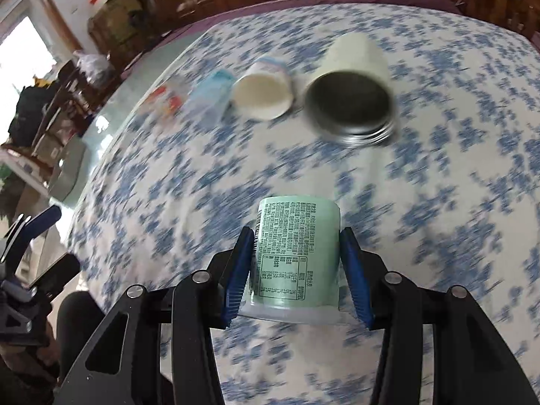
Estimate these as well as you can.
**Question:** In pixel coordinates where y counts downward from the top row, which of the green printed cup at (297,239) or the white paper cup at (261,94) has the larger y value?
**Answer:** the green printed cup

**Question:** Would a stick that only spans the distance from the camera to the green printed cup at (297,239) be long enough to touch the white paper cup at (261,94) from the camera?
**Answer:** no

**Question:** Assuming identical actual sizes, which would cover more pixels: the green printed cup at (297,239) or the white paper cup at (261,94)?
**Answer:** the green printed cup

